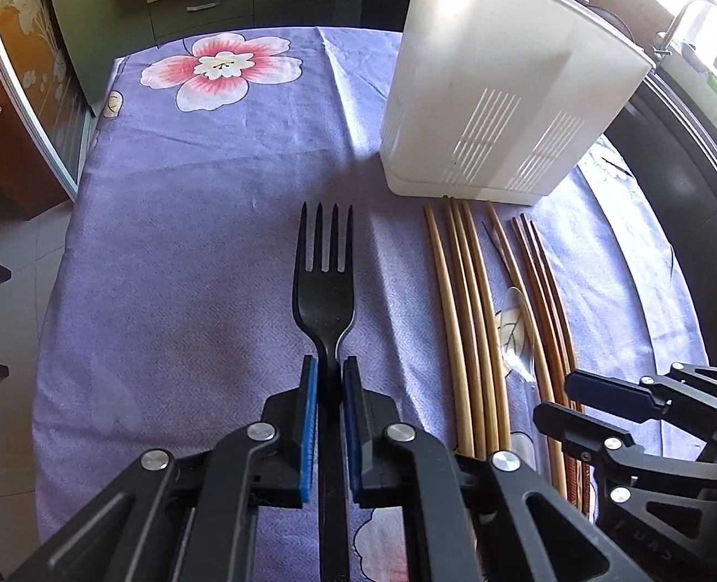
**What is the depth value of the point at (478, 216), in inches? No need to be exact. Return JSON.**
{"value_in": 9}

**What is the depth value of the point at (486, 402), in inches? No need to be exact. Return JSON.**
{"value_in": 7}

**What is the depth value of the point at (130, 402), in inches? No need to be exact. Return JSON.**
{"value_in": 5}

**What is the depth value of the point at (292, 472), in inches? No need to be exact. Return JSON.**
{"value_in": 3}

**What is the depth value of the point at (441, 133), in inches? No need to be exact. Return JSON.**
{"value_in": 7}

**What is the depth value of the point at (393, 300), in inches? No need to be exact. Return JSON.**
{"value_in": 7}

